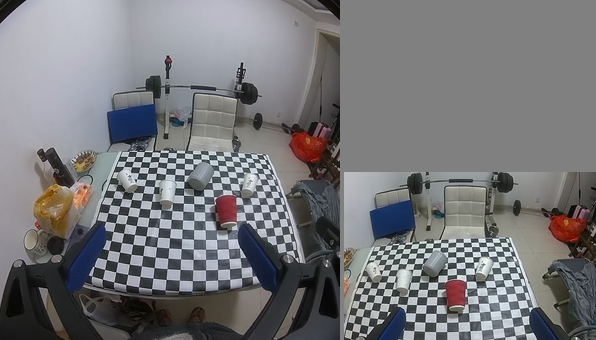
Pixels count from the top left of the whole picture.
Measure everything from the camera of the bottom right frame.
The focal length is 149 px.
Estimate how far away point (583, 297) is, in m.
1.15
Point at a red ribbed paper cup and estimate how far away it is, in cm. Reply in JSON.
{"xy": [455, 295], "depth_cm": 54.7}
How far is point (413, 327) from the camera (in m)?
0.51
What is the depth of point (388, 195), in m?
1.21
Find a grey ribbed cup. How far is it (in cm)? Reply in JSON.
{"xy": [435, 262], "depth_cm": 63.7}
